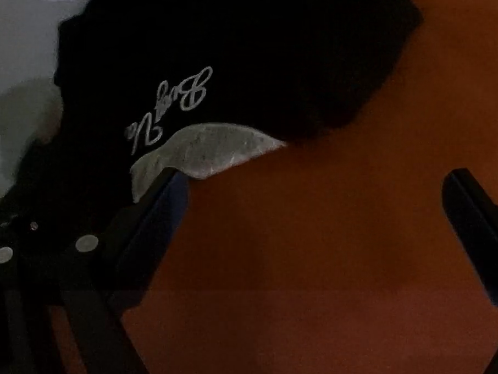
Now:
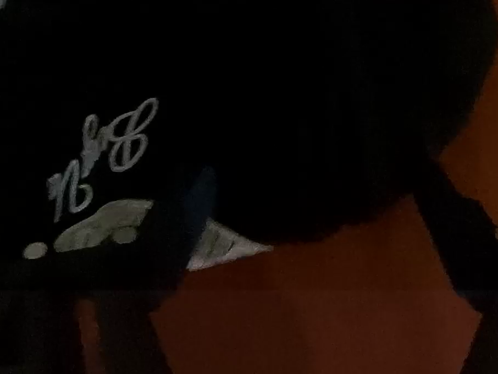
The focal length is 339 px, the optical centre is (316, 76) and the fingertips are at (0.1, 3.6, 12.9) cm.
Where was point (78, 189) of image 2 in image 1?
[152, 130]
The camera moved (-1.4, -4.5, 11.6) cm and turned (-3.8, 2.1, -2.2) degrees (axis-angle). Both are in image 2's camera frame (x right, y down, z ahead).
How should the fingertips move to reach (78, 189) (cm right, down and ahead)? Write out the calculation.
In image 1: (152, 130)
Lens distortion: too large to triangulate
Depth ~ 16.3 cm
Right of the camera ~ -14.7 cm
Down from the camera ~ 7.0 cm
From the fingertips = (right, down, depth) - fingertips = (-14.7, 7.0, 16.3) - (0.1, 3.6, 12.9) = (-14.8, 3.4, 3.4) cm
Between the fingers? no
